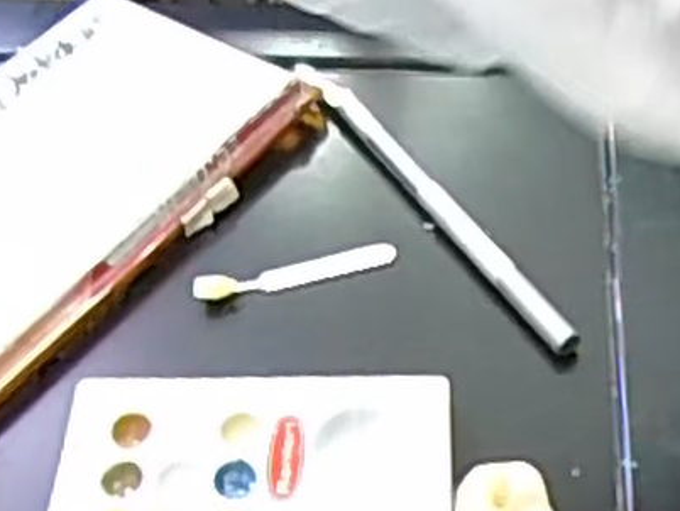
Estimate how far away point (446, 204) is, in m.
0.353
